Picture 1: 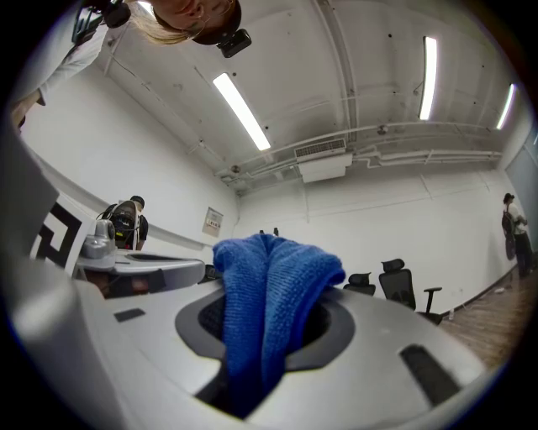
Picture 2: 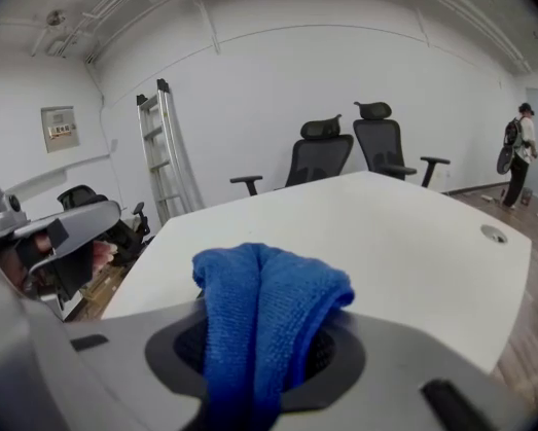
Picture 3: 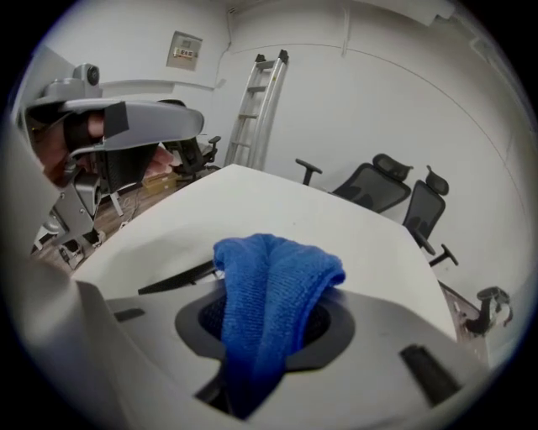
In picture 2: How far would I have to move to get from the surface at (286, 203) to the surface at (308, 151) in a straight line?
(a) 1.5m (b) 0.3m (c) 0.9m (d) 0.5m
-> c
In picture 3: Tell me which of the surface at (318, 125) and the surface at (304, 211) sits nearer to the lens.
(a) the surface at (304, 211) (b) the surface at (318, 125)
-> a
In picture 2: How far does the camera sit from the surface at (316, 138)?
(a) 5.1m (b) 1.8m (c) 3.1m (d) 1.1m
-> d
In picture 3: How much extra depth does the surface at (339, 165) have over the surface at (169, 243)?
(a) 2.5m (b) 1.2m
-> b
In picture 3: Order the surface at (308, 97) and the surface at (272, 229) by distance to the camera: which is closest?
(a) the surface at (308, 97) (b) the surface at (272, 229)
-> b
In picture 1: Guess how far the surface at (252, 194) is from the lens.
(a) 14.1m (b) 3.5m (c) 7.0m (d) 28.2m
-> b
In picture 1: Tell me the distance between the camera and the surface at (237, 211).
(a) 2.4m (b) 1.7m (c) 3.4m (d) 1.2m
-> c
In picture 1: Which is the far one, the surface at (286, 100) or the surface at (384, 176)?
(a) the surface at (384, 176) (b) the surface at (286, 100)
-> a
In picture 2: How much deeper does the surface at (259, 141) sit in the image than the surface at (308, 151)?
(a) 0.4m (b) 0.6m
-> a
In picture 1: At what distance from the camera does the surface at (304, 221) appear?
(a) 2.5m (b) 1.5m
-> a
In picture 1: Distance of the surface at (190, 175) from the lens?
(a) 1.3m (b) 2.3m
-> b
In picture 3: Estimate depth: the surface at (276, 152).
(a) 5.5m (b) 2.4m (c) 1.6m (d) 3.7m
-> c
